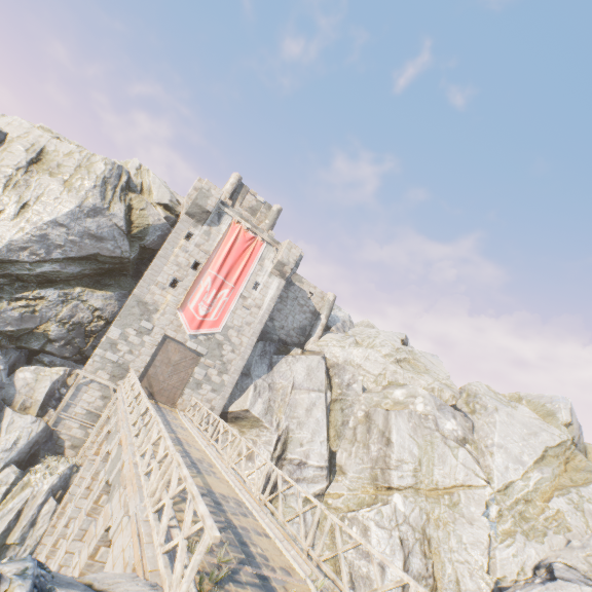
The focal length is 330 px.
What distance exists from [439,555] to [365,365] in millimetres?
13534

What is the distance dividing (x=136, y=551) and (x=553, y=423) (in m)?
28.0

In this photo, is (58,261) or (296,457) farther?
(296,457)

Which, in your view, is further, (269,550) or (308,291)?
(308,291)

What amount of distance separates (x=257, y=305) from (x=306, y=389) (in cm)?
770

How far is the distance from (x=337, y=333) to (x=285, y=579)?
990 inches

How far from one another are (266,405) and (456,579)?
14.2 meters

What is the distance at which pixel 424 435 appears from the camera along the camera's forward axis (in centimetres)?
2288

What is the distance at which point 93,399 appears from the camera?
19.0 m

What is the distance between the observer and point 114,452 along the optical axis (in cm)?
1223

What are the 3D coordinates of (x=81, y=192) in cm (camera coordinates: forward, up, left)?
(1988, 637, 1329)

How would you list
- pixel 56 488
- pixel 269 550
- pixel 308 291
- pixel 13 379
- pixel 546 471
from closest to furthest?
pixel 269 550 < pixel 56 488 < pixel 13 379 < pixel 546 471 < pixel 308 291

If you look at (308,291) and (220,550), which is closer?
(220,550)

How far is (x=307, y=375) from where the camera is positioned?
2670cm

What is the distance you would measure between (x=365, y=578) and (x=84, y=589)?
18.8 metres

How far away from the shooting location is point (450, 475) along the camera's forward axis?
20.6m

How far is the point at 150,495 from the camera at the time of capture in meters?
6.60

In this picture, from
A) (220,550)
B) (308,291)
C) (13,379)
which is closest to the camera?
(220,550)

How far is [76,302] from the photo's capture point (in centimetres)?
1982

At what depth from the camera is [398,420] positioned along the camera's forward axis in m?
23.6

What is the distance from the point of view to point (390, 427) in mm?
23384

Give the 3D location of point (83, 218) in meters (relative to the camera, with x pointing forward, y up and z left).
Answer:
(19.66, 4.73, 13.02)

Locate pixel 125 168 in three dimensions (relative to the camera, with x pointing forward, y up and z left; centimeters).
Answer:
(2341, 924, 1235)
